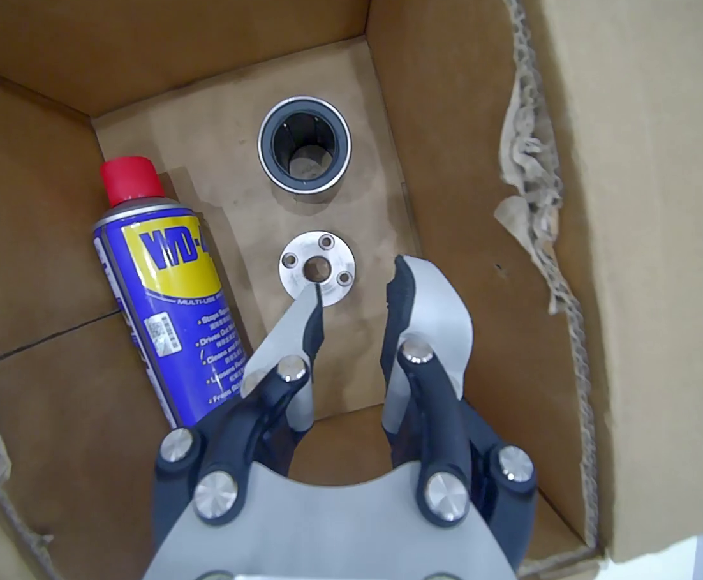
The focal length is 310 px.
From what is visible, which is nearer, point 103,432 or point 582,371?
point 582,371

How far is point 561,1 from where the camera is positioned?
0.079 m

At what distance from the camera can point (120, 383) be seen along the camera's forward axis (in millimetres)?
180

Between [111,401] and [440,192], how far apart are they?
226mm

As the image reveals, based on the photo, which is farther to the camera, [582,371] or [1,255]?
[1,255]

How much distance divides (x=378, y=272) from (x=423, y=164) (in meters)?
0.090

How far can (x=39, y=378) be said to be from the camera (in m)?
0.133

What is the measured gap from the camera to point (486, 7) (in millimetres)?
91

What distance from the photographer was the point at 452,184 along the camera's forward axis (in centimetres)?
15.6

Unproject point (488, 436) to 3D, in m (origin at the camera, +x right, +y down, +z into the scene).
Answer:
(0.035, 0.039, 0.080)

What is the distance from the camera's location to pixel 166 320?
17.9 centimetres

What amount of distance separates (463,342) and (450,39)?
4.64 inches

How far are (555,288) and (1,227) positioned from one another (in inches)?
9.61

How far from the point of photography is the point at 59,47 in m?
0.139

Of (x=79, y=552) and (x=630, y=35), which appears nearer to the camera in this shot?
(x=630, y=35)

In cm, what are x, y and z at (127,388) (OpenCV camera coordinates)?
(-14.4, 6.3, 18.5)

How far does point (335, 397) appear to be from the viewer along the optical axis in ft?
0.864

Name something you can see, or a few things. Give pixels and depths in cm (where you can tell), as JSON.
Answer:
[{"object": "disc", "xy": [316, 268], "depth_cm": 22.7}, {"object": "spray can", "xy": [164, 292], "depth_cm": 17.8}, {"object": "ring", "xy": [303, 147]}]
